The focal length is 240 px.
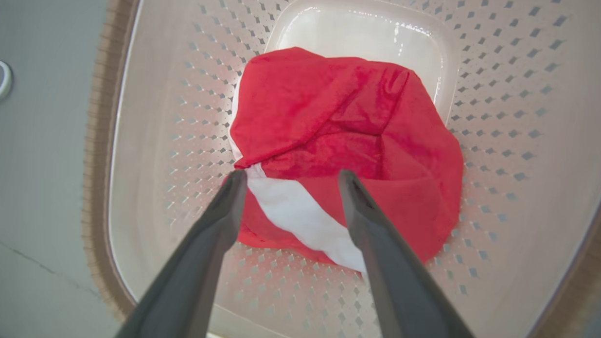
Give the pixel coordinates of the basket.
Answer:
(524, 114)

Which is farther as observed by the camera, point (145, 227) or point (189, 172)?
point (189, 172)

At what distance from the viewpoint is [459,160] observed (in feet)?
0.550

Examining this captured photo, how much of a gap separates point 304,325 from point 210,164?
15.7 centimetres

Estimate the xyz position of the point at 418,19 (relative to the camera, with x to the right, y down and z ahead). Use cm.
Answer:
(11.0, -14.0, 21.2)

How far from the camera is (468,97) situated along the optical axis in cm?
17.7

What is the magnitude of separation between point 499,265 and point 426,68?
6.91 inches

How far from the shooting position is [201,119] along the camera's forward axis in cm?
20.7

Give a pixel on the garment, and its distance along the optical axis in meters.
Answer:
(339, 118), 0.206 meters

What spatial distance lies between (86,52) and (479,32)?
44.1 cm

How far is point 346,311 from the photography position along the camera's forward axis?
16.7 cm

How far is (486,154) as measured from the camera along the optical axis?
149mm

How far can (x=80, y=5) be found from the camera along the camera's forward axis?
289 mm

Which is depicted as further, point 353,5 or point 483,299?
point 353,5

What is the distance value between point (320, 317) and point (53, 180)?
1.413 ft

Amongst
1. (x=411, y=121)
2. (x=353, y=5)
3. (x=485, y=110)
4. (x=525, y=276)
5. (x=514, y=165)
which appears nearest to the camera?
(x=525, y=276)

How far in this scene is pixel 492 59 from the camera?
15.5 cm

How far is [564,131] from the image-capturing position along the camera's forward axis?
100 millimetres

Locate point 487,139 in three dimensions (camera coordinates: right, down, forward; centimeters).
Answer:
(12.2, -1.9, 15.1)
